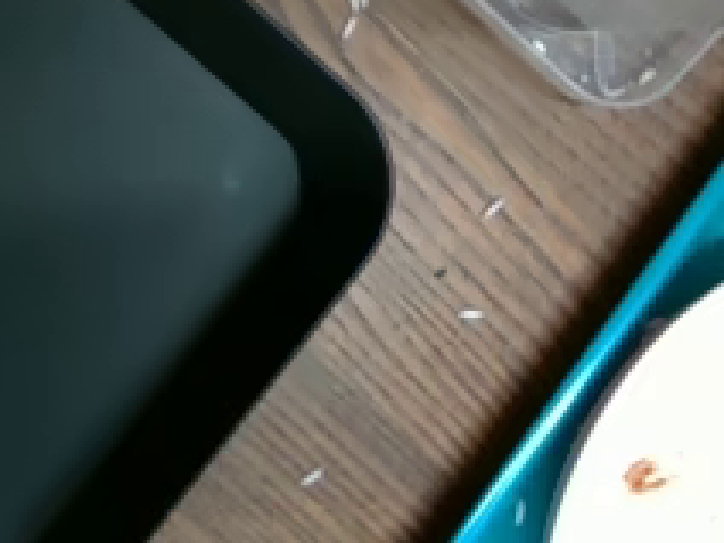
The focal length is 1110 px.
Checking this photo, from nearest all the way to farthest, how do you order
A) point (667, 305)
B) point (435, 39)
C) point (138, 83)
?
point (138, 83) → point (435, 39) → point (667, 305)

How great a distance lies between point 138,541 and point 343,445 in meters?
0.056

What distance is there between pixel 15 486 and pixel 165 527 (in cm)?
3.7

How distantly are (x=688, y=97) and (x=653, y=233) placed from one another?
1.50 inches

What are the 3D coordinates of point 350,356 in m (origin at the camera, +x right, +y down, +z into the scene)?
(-0.003, 0.020, 0.277)

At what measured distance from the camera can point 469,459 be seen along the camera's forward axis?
11.40 inches

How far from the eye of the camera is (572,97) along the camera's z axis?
28.8 centimetres

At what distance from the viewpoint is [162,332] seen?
10.29 inches

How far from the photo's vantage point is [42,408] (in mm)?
255

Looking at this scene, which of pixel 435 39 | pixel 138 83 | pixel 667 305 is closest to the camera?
pixel 138 83

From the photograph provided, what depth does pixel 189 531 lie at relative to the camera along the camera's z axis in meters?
0.270

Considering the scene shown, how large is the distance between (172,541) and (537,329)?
0.105m

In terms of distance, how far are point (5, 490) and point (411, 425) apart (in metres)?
0.098

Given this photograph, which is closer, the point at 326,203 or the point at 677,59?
the point at 326,203

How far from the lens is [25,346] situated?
9.95 inches

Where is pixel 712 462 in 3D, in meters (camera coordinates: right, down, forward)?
(0.091, 0.049, 0.299)

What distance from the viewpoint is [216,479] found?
0.271 metres

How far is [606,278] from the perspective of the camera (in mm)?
296

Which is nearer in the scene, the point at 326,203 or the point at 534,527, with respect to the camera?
the point at 326,203

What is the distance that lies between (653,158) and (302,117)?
10.1 centimetres

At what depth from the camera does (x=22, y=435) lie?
0.255 metres

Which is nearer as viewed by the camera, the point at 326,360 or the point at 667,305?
the point at 326,360

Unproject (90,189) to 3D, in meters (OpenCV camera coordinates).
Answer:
(-0.062, -0.019, 0.253)
